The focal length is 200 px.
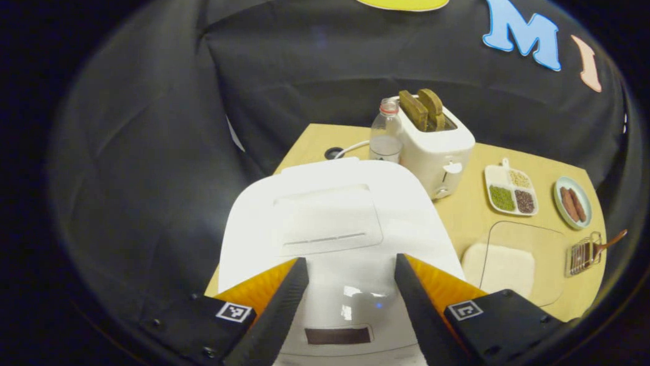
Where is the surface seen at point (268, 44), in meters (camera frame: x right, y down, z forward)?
(-0.208, -0.512, 0.489)

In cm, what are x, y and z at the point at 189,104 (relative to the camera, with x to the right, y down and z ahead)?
(-51.5, -31.7, 55.9)

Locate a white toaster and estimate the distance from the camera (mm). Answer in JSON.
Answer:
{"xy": [437, 148], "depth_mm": 299}

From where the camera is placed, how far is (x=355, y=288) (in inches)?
5.78

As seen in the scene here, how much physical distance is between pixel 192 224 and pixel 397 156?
814 mm

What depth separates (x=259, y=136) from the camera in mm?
868

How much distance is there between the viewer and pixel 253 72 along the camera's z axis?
1.929 feet

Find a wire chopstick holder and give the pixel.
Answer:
(582, 256)

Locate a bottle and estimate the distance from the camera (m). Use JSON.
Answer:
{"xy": [385, 137], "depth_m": 0.365}

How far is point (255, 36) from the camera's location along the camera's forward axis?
1.530 ft

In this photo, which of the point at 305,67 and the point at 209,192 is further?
the point at 209,192

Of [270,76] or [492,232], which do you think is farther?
[270,76]

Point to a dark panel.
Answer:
[337, 335]

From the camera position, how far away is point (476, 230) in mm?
331

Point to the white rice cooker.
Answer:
(330, 230)

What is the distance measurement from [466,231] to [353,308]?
347mm

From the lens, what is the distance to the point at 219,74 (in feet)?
1.996

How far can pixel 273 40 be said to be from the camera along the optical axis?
476mm

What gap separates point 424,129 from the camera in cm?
33.7

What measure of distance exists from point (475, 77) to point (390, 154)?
1.468 feet

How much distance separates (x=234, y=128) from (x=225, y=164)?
7.86 inches

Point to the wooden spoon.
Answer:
(612,241)

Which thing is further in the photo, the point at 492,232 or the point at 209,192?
the point at 209,192
